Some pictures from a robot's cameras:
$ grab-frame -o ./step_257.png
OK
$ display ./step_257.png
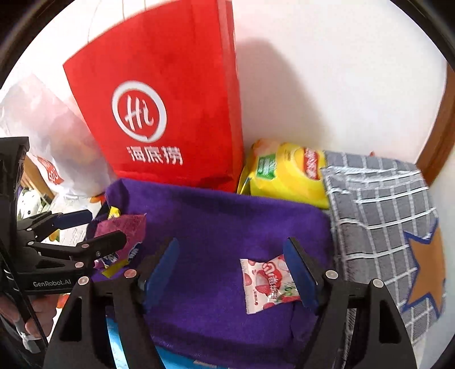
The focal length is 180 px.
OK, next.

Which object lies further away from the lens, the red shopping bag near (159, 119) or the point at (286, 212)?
point at (286, 212)
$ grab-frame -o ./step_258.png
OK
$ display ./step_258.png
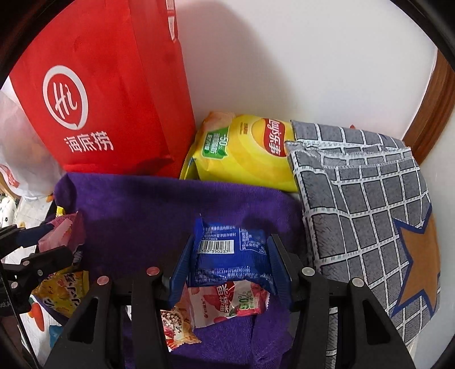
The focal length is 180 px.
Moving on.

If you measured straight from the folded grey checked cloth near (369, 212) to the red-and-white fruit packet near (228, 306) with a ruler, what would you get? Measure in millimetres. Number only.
192
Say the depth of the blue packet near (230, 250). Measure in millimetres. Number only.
103
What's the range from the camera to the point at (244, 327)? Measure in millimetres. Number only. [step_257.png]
152
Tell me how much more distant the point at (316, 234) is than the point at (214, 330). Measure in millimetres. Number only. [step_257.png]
40
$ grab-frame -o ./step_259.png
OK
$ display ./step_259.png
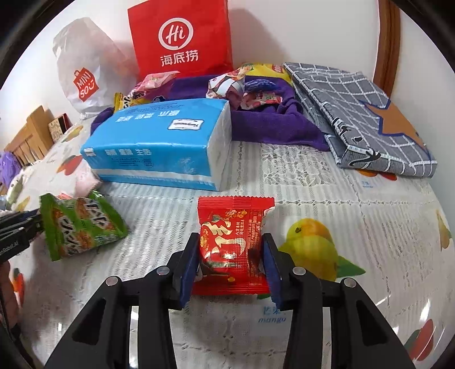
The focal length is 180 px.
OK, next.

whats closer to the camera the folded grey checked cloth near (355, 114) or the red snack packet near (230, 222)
red snack packet
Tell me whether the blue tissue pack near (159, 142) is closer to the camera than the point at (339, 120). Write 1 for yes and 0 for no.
1
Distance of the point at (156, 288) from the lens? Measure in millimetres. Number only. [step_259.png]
62
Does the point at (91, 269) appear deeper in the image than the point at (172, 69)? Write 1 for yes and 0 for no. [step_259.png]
0
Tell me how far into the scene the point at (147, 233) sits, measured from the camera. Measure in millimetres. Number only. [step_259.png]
133
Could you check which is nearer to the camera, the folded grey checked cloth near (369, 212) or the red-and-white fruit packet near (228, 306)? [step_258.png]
red-and-white fruit packet
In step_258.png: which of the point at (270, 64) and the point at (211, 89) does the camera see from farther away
point at (211, 89)
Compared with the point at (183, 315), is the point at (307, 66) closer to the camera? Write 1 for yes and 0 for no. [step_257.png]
0
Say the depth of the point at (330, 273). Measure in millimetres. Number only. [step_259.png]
104
